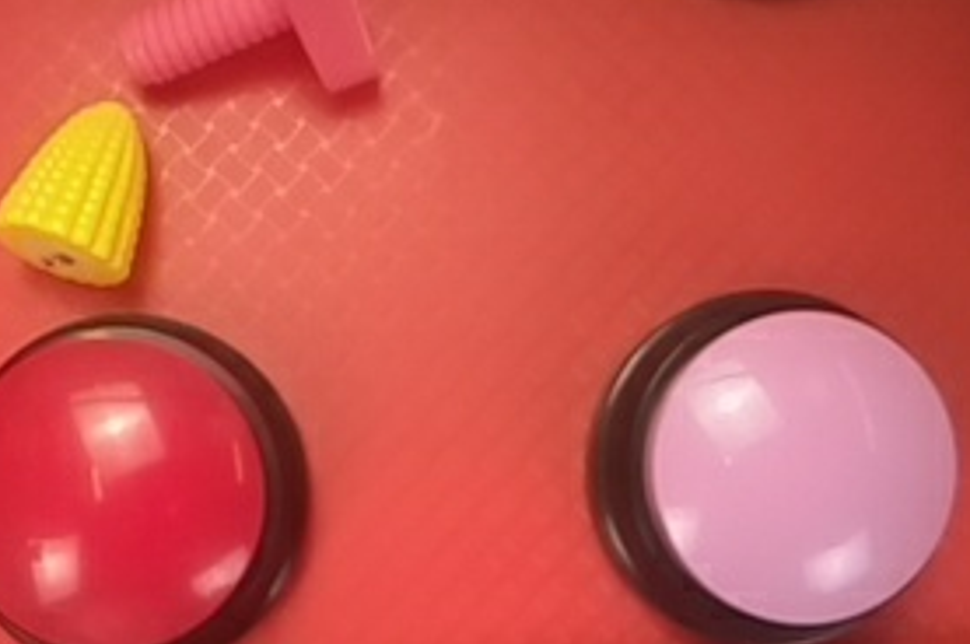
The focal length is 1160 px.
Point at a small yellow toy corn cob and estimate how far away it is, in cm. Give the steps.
Position in the image: (75, 197)
Edges: (55, 276), (93, 105)
Span in the image = √((93 − 55)² + (276 − 105)²) = 175 px
Physical span ≈ 4.2 cm
Depth = focal length × physical span ÷ span in the image = 1160 × 4.2 ÷ 175 = 27.8 cm
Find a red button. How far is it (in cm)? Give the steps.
Position in the image: (120, 488)
Edges: (0, 370), (253, 622)
Span in the image = √((253 − 0)² + (622 − 370)²) = 357 px
Physical span ≈ 8.2 cm
Depth = focal length × physical span ÷ span in the image = 1160 × 8.2 ÷ 357 = 26.6 cm
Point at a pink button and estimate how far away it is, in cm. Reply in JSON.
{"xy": [782, 470], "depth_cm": 26.0}
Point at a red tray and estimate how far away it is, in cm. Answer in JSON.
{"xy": [421, 61], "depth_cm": 29.4}
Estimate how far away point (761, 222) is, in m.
0.29
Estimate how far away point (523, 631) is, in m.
0.29
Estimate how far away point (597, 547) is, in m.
0.29
